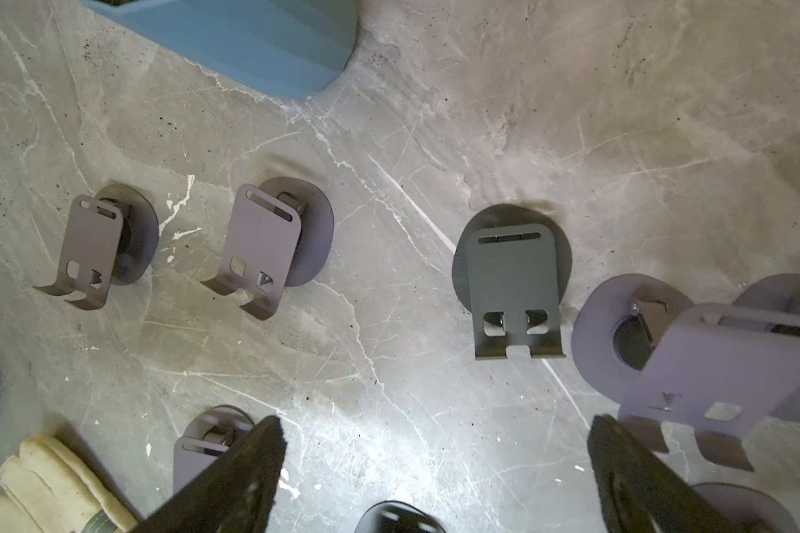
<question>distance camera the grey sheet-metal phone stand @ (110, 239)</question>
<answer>Approx. 0.267 m.</answer>
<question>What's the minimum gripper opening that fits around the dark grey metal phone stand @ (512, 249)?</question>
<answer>Approx. 0.081 m.</answer>
